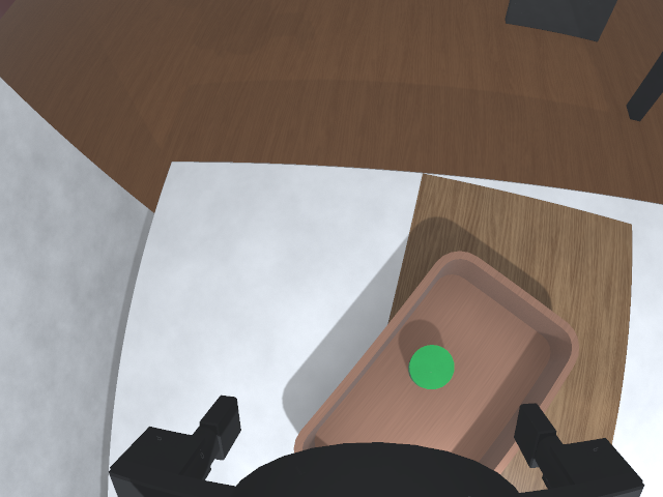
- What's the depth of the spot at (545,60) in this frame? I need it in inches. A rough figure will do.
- 54 in
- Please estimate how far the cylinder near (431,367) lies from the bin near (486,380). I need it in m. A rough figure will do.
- 0.06 m
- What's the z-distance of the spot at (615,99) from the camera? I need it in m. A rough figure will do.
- 1.27 m
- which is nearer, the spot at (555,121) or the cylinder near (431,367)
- the cylinder near (431,367)
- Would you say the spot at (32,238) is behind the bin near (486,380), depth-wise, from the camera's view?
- yes
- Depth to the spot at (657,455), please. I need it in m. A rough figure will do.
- 0.26 m
